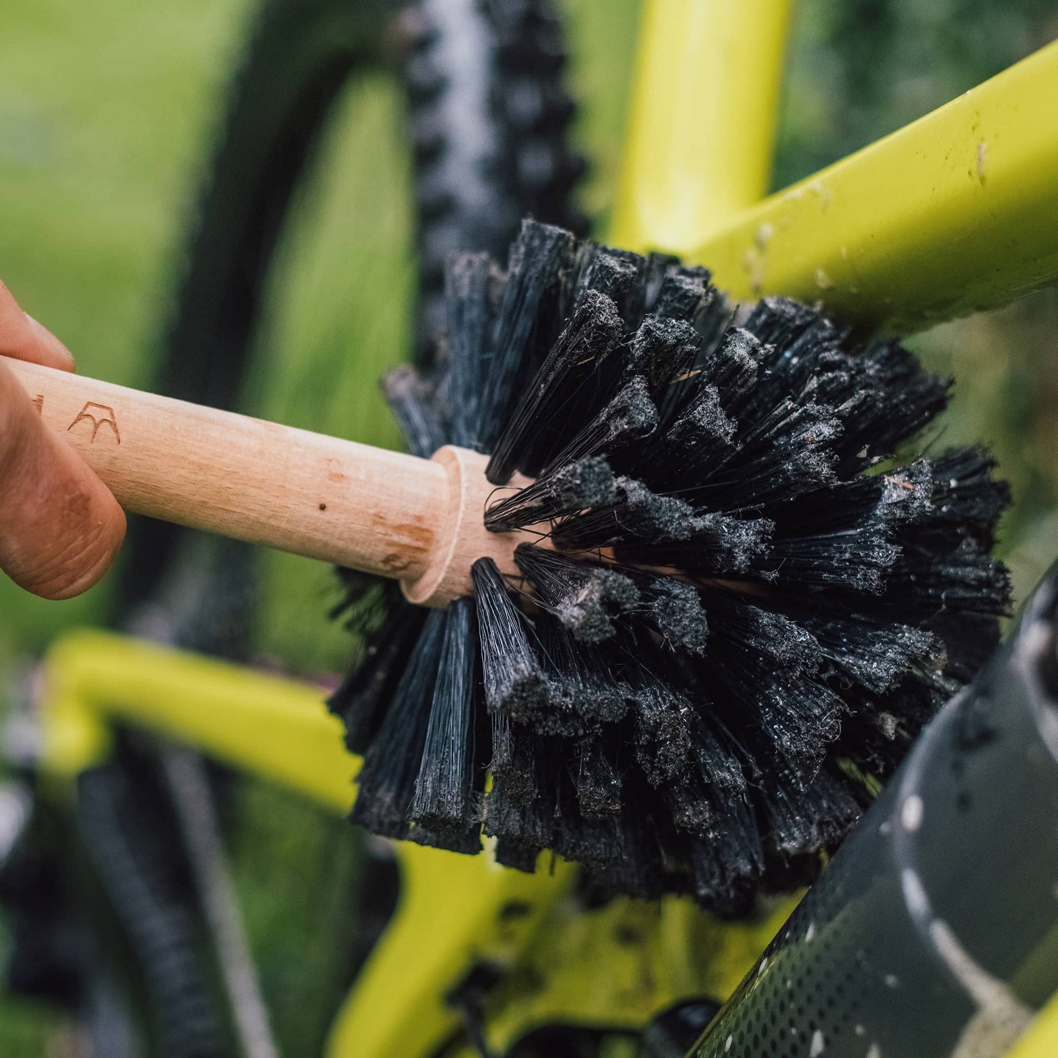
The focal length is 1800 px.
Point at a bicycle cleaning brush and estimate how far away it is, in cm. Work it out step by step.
Location: (611, 569)
Edge pixels: (26, 384), (989, 650)
Apparent size = √((989 - 26)² + (650 - 384)²) = 999 px
Physical size ≈ 18.5 cm
Distance from the camera = focal length · physical size / apparent size = 1800 · 18.5 / 999 = 33.3 cm
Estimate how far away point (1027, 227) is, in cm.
31.6
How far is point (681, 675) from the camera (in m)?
0.339
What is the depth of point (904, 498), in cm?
32.6
